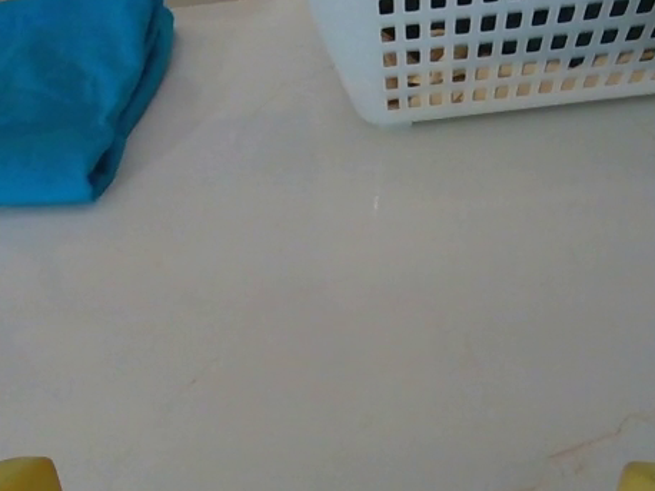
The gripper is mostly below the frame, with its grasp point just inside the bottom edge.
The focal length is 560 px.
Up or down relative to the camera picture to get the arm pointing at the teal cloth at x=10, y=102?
Up.

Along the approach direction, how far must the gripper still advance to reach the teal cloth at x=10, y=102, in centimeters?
Roughly 27.2 centimeters.

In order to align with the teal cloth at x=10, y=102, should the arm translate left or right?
Left.

